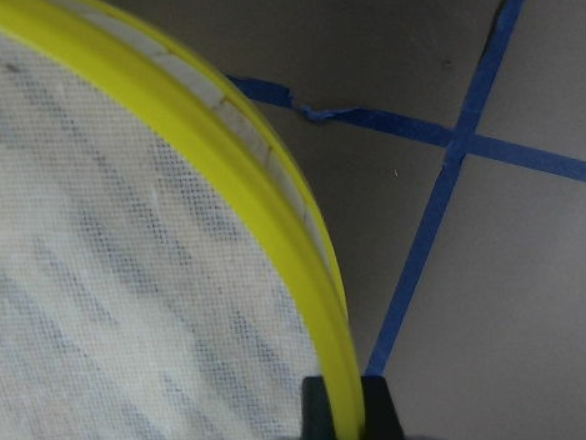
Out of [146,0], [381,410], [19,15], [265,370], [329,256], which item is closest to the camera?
[19,15]

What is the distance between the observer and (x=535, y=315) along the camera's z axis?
31.7cm

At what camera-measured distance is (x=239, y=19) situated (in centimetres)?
25.5

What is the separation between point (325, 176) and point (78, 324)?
0.13 metres

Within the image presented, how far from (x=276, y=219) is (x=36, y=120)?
0.09 metres

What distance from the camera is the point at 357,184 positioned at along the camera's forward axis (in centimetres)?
28.6

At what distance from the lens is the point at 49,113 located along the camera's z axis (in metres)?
0.17

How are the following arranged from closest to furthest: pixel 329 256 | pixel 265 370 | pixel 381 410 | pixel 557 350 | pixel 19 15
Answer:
pixel 19 15 < pixel 381 410 < pixel 329 256 < pixel 265 370 < pixel 557 350

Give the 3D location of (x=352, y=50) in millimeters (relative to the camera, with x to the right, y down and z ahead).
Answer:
(27, -77, 260)

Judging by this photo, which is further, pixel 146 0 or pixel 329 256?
pixel 146 0

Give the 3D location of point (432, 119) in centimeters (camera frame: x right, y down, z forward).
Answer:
(6.6, -4.8, 27.3)

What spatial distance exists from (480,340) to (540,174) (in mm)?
99

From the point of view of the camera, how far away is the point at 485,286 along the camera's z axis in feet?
1.02

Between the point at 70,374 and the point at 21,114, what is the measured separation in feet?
0.31

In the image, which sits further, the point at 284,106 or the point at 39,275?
the point at 284,106

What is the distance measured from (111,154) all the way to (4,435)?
124 mm

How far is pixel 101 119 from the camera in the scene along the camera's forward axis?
0.17 metres

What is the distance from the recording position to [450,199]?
0.949 ft

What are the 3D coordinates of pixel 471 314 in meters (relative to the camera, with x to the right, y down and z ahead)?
(0.097, 0.051, 0.317)

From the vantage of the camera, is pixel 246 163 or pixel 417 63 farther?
pixel 417 63

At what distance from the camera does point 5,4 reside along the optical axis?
11.7cm

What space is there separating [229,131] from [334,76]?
0.496 ft

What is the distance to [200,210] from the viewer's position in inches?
6.76
